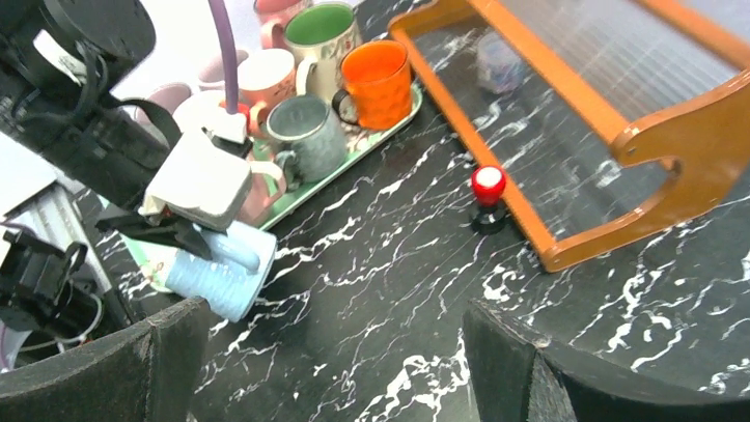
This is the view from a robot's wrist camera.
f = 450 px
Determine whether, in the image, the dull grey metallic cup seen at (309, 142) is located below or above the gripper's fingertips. above
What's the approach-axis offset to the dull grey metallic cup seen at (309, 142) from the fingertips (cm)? 35.9
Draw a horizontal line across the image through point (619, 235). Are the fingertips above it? no
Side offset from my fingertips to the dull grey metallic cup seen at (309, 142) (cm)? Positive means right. -4.4
